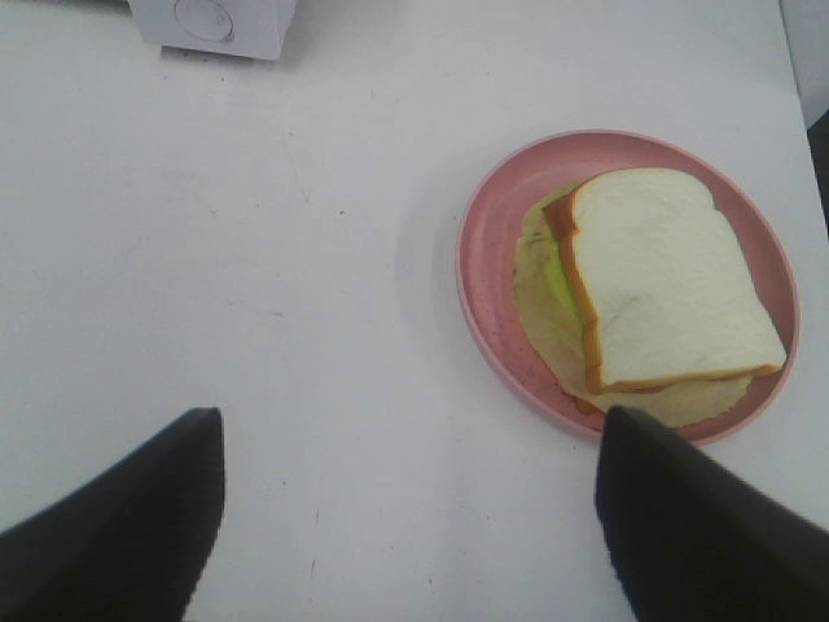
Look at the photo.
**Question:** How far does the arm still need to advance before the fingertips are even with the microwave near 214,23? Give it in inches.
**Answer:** About 13.9 inches.

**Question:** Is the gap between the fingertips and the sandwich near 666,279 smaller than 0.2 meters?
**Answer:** No.

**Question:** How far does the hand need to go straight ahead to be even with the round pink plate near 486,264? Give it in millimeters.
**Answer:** About 279 millimeters.

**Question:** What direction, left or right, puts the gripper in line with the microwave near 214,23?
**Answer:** Left.

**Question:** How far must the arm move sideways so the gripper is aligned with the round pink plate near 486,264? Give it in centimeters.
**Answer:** 5.1 centimeters right.

